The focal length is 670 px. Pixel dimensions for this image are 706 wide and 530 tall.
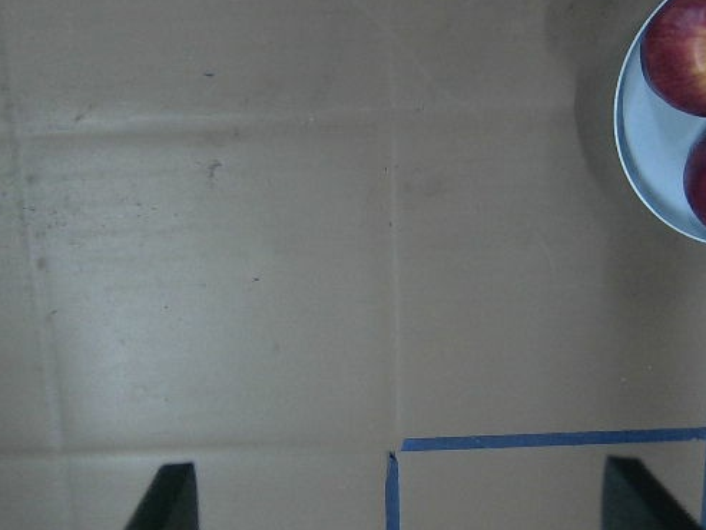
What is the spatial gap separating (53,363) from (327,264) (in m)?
0.206

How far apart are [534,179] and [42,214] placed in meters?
0.335

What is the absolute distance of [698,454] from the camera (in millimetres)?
493

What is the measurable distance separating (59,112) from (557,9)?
1.094 ft

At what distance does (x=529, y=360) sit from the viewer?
0.476 metres

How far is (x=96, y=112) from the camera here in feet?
1.430

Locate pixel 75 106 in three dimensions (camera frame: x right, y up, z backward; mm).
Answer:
(-184, 105, -435)

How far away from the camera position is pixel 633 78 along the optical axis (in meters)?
0.425

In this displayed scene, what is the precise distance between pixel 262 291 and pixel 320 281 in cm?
4.0

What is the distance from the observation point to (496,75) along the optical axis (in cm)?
43.4

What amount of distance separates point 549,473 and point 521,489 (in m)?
0.023

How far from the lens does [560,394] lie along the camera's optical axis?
1.581 ft

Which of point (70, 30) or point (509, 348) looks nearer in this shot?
point (70, 30)

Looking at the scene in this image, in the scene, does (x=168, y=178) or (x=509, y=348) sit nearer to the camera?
(x=168, y=178)

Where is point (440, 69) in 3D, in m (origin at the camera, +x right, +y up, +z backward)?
(0.057, 0.128, -0.433)

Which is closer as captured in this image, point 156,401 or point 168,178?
point 168,178

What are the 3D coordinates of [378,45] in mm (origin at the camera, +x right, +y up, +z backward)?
(17, 143, -429)

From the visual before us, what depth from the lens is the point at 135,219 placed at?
45.1 centimetres

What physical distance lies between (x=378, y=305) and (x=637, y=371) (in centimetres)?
19.1

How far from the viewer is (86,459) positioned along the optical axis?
0.488m

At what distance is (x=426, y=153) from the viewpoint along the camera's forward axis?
44.5 cm
